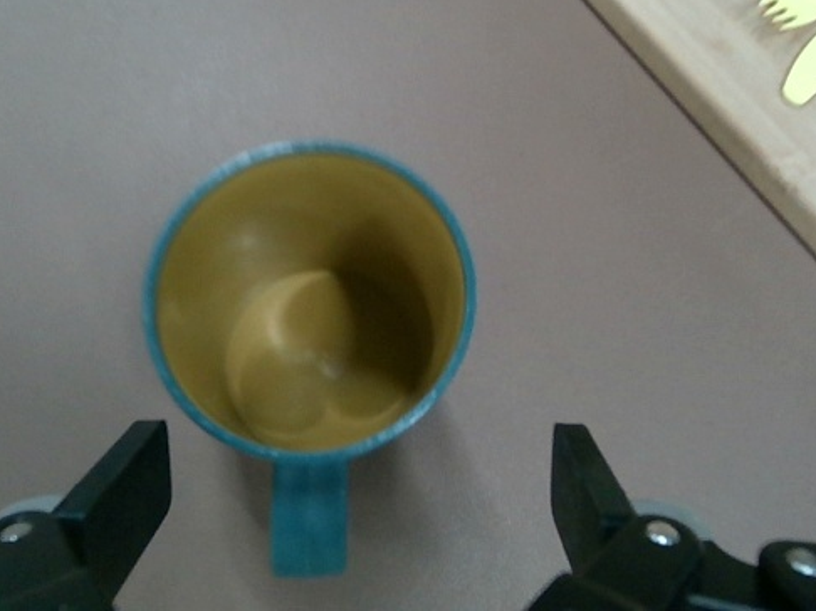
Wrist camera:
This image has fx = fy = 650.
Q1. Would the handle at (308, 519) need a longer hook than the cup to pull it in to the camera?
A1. No.

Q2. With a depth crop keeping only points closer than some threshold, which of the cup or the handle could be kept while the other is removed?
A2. The handle.

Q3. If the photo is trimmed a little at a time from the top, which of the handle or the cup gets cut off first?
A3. The cup.

